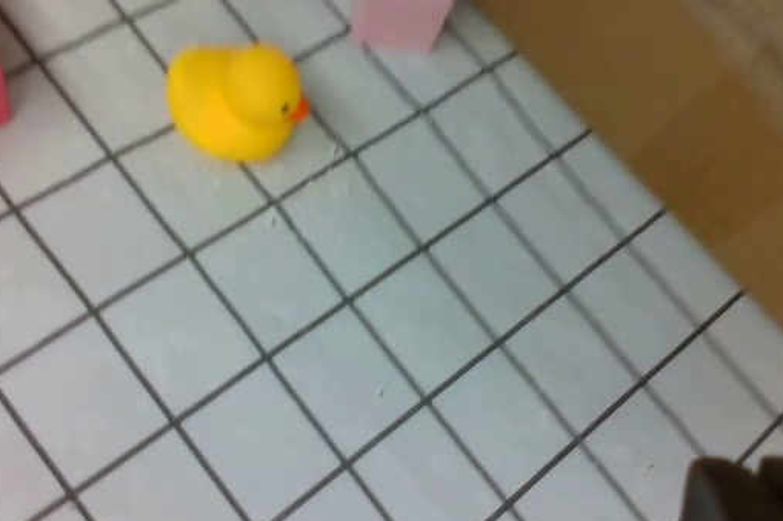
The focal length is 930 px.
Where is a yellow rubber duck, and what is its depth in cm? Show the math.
Pixel: (237, 103)
Edge pixels: (170, 107), (307, 100)
Size in the image = sqrt((307 - 170)^2 + (107 - 100)^2) = 137 px
Real size: about 5.1 cm
Distance from the camera = focal length * real size / size in the image = 930 * 5.1 / 137 = 34.6 cm
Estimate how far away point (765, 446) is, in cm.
38.4
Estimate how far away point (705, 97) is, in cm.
35.7
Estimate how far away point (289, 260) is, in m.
0.35
